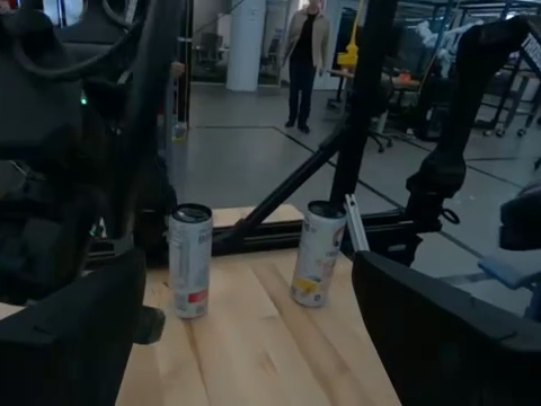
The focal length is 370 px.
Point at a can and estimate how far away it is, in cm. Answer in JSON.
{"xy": [192, 218], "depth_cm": 46.2}
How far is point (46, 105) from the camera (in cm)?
17.1
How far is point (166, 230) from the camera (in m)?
0.646
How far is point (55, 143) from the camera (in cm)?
17.0
